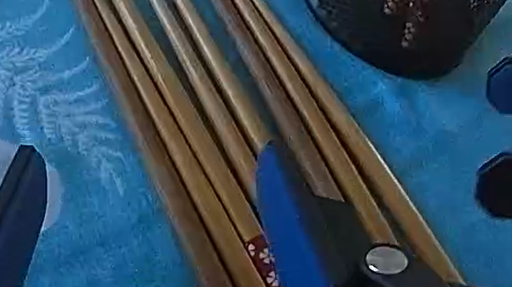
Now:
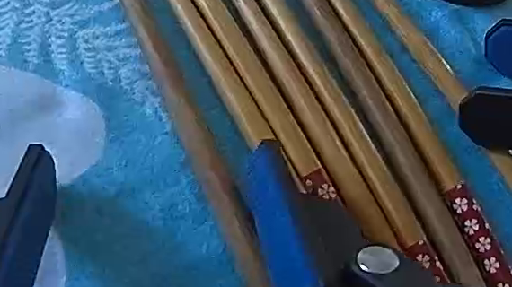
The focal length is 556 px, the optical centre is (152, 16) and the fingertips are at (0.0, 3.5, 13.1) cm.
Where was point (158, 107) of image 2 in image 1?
[112, 172]
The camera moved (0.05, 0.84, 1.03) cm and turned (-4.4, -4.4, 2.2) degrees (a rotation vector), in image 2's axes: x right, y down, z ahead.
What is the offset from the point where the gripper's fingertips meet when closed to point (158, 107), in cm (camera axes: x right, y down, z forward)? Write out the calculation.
In image 1: (112, 172)
Lens distortion: too large to triangulate
Estimated depth ≈ 14.3 cm
Right of the camera = (x − centre x) × depth ÷ focal length = (158 − 152) × 14.3 ÷ 556 = 0.2 cm
Down from the camera = (y − centre y) × depth ÷ focal length = (107 − 16) × 14.3 ÷ 556 = 2.3 cm
Offset = (right, down, depth) − fingertips = (0.2, 2.3, 14.3) − (0.0, 3.5, 13.1) = (0.2, -1.2, 1.2) cm
Would the fingertips close on that exact spot? maybe
